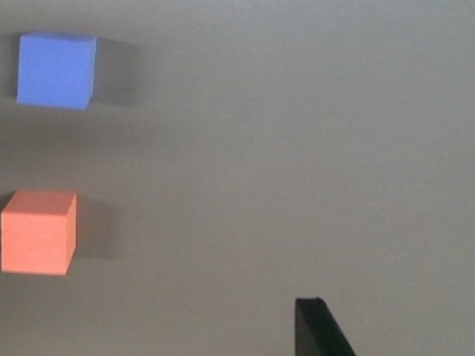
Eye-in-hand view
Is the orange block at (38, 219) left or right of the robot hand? left
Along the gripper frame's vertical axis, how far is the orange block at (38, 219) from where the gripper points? down by 3.5 in
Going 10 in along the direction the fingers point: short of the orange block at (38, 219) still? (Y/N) Y
